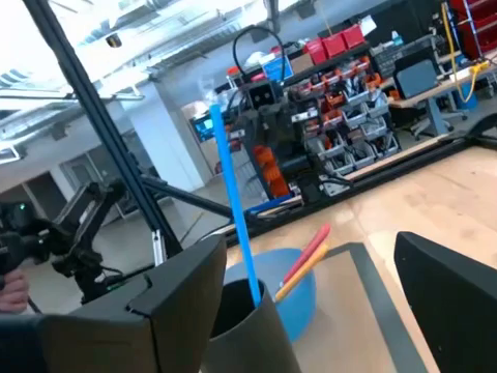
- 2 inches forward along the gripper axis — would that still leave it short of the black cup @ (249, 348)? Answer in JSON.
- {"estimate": true}
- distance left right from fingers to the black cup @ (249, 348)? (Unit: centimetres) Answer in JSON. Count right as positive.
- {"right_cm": -3.0}
